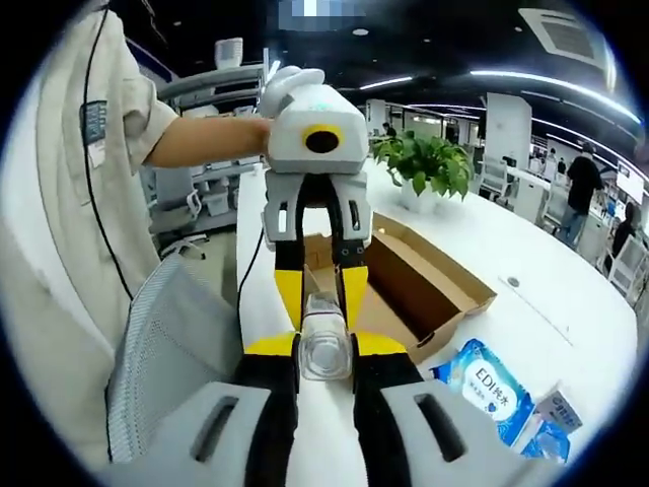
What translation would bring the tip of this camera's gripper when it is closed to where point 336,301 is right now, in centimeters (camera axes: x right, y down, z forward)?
(-0.3, -0.9, 2.9)

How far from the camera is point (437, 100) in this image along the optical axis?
14.950 feet

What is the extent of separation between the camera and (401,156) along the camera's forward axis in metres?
0.642

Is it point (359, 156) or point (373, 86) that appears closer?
point (359, 156)

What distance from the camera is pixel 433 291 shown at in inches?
11.14

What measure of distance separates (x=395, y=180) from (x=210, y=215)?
229.9 cm

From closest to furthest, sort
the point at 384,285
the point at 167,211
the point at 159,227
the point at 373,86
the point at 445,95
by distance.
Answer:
the point at 384,285, the point at 159,227, the point at 167,211, the point at 445,95, the point at 373,86

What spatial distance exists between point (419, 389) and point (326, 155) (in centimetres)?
14.9

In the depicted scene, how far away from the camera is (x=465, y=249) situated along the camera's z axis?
515 millimetres

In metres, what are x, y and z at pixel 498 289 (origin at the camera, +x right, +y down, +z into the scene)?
(0.397, 0.114, 0.362)

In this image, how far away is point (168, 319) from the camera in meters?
0.227

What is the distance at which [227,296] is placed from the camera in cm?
148.7

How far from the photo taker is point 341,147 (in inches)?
5.55

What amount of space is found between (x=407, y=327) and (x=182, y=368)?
0.356m

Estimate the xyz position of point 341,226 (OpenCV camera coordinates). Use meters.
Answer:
(0.013, -0.011, 0.170)

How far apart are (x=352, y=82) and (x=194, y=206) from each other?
5.697 metres

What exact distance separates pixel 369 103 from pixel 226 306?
22.726 ft

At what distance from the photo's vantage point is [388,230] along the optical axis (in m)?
0.511

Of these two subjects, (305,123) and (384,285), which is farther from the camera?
(384,285)

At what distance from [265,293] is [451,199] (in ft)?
2.967

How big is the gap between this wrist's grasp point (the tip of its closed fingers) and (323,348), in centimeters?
3.4

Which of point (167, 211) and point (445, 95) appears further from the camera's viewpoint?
point (445, 95)

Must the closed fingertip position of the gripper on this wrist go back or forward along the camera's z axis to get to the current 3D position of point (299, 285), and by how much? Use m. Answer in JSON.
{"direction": "forward", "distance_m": 0.023}

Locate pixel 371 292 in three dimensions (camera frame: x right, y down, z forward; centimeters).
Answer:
(9.0, 10.2, 39.9)

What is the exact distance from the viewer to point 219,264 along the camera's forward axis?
1832 millimetres

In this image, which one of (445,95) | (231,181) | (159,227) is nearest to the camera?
(159,227)

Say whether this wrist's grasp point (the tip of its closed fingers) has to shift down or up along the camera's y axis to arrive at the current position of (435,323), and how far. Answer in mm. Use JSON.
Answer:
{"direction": "down", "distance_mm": 72}
